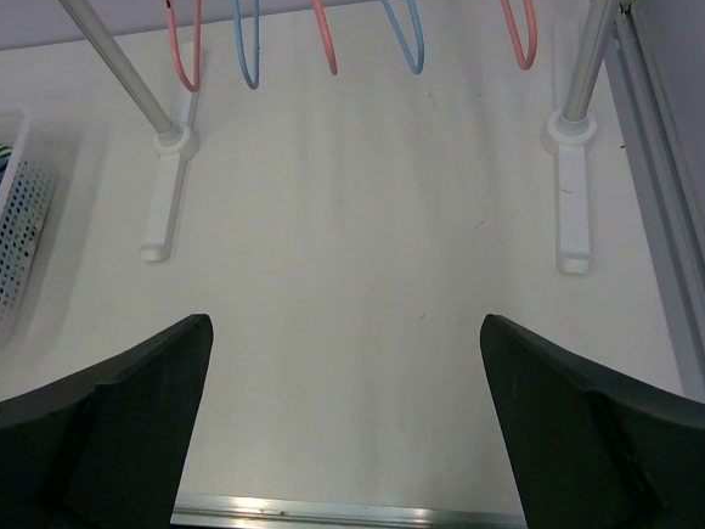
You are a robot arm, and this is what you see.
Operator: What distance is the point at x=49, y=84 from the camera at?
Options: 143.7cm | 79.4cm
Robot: 79.4cm
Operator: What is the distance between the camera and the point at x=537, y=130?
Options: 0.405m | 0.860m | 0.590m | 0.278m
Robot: 0.590m
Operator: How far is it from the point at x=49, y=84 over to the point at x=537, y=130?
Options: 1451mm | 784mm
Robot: 784mm
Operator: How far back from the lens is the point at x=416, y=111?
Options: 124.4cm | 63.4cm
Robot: 63.4cm
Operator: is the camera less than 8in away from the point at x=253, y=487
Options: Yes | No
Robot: No
